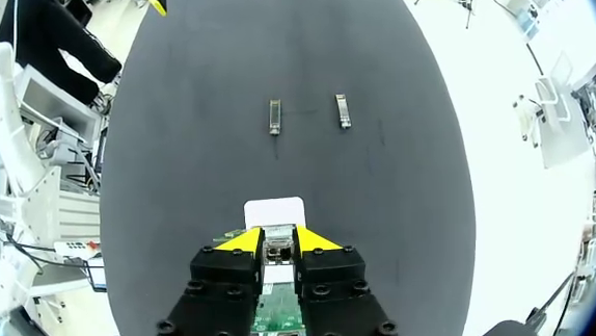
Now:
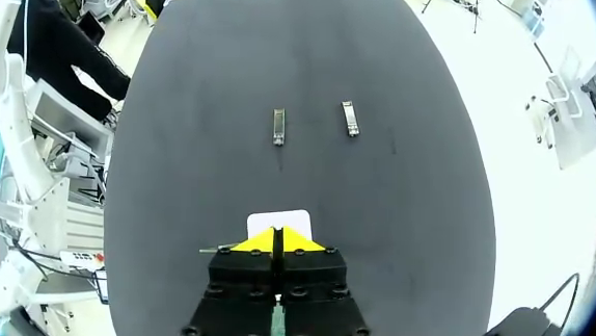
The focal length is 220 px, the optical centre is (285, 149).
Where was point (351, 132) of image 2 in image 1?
[343, 124]
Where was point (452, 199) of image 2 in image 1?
[436, 191]
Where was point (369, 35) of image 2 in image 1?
[364, 30]
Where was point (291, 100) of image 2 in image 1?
[285, 89]
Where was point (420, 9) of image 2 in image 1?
[412, 1]
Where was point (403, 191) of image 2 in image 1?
[391, 182]
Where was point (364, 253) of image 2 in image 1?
[354, 238]
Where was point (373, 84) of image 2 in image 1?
[366, 79]
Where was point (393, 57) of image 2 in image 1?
[386, 53]
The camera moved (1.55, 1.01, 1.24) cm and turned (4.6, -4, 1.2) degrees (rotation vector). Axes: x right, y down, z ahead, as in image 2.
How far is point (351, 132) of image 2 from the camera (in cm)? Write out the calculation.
Same point in image 1: (343, 124)
Lens distortion: small
Without the rotation = (343, 124) rotated by (-4.6, 4, -1.2) degrees = (359, 140)
Disparity in x = 359 - 351 = 8 px, too small to triangulate
Depth ≈ 29.4 cm
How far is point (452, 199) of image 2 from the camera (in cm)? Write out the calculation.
Same point in image 1: (436, 191)
Lens distortion: too large to triangulate
Depth ≈ 24.9 cm
